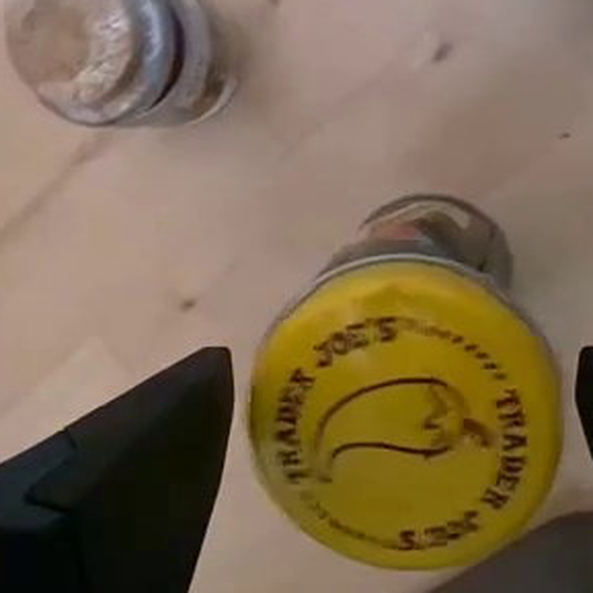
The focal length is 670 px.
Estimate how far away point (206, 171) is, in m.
0.205
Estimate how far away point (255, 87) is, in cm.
19.6
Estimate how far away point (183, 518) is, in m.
0.083
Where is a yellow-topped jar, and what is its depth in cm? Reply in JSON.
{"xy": [403, 431], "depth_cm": 9.5}
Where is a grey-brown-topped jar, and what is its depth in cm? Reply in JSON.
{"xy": [97, 44], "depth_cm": 14.2}
